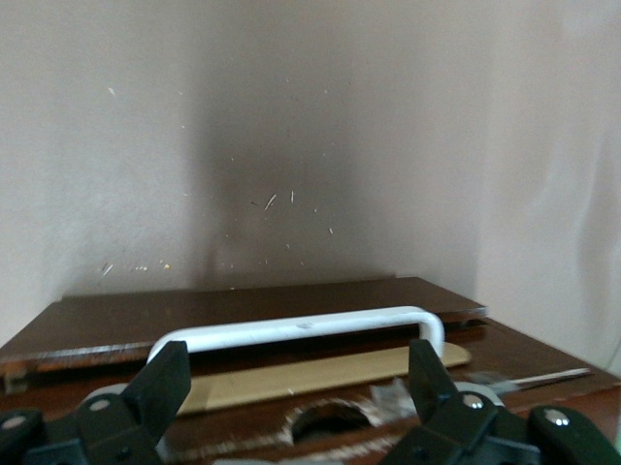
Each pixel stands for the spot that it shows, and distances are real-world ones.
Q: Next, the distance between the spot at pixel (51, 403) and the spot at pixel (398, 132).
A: approximately 34.0 cm
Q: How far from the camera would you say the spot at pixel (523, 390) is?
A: approximately 19.9 cm
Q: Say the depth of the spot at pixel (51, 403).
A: approximately 18.4 cm
